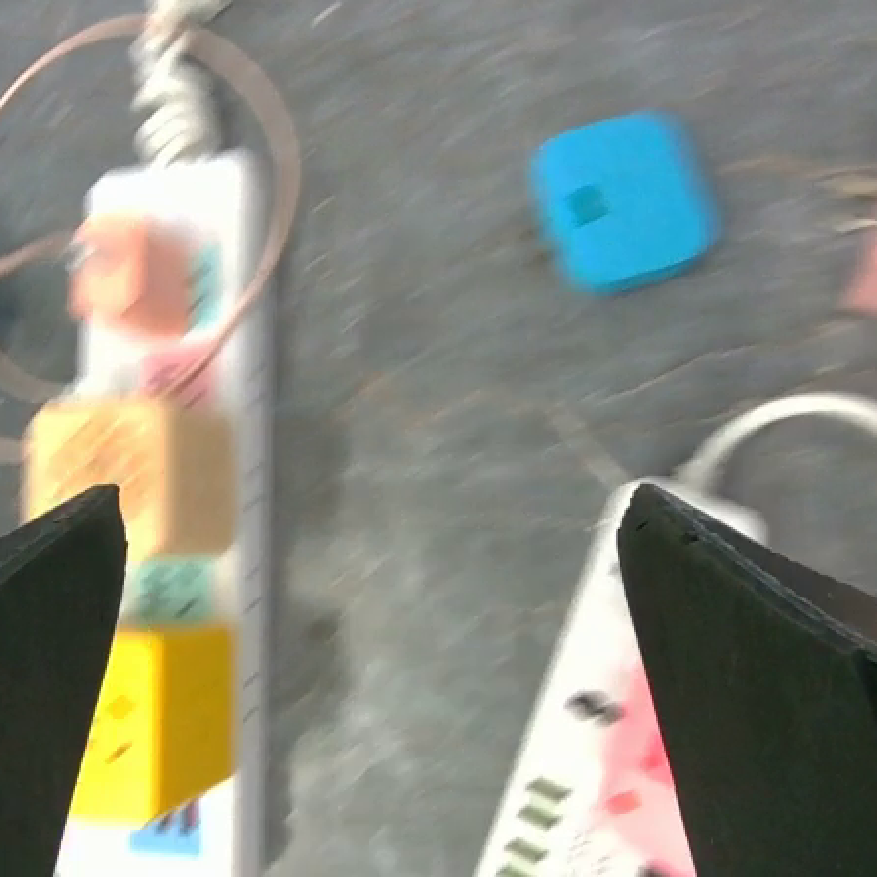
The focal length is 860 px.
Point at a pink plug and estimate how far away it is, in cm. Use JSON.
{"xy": [638, 787], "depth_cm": 26.7}
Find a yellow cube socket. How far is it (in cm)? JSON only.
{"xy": [160, 733], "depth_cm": 27.7}
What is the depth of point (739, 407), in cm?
32.2
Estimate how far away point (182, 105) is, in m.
0.392
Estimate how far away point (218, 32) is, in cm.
42.1
